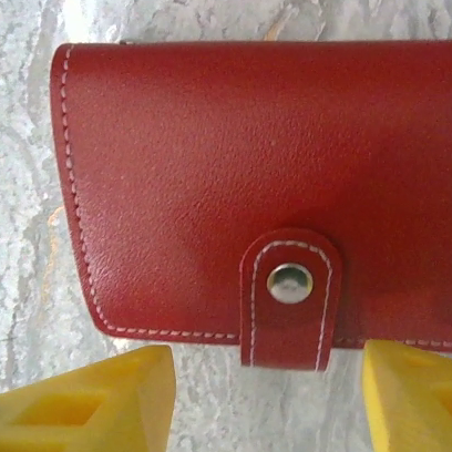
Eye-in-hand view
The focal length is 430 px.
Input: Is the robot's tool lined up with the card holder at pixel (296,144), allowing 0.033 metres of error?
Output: No.
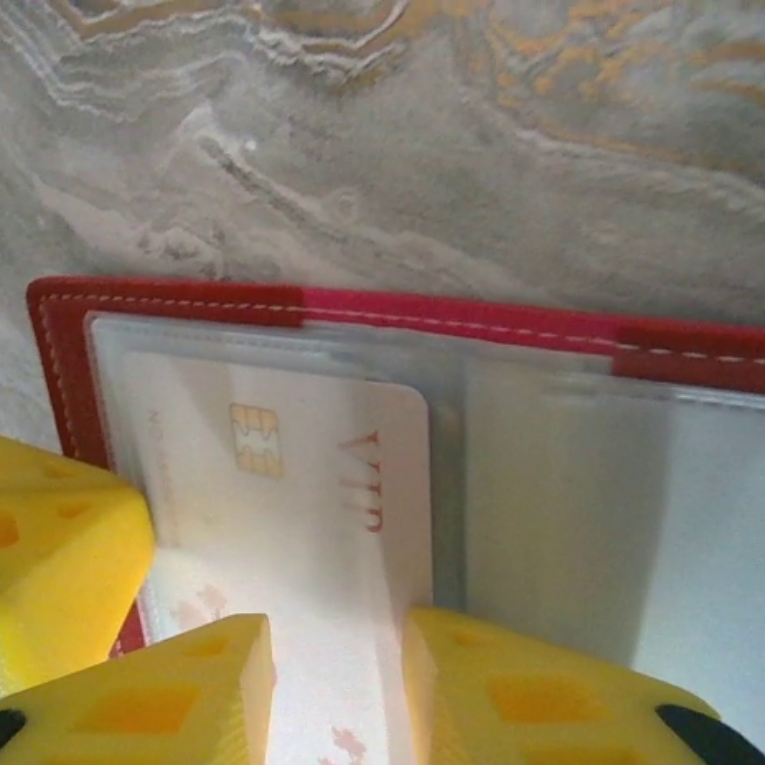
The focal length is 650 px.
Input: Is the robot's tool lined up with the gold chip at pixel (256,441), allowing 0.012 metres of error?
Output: No.
